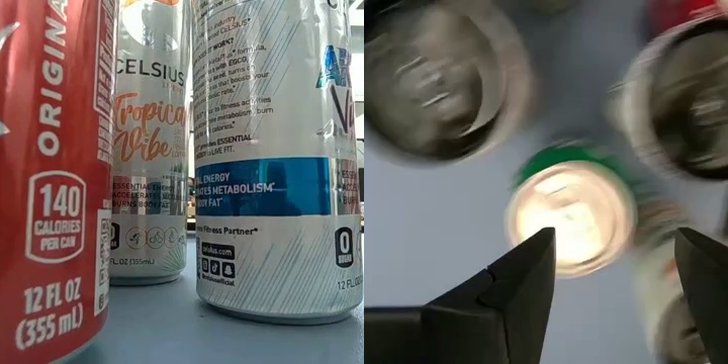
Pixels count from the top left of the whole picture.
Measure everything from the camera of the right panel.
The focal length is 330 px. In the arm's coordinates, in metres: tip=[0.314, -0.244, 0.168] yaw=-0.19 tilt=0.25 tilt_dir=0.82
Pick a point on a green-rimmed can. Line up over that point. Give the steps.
Green-rimmed can: pixel (569, 210)
Going straight down, the gripper lands at: (593, 211)
Offset right in the image ≈ -0.011 m
Offset up in the image ≈ 0.001 m
Image right, in the arm's axes = (cos(yaw), sin(yaw)) = (cos(-0.19), sin(-0.19)) = (0.982, -0.189)
Image up, in the arm's axes = (-sin(yaw), cos(yaw)) = (0.189, 0.982)
Move = offset right × image right + offset up × image up = -0.011 × (0.982, -0.189) + 0.001 × (0.189, 0.982) = (-0.011, 0.003) m
Target = tip + move = (0.314, -0.244) + (-0.011, 0.003) = (0.303, -0.241) m
Distance to move = √((-0.011)² + 0.003²) = 0.011 m
Lined up already (within 0.02 m)? 0.011 < 0.02, so yes
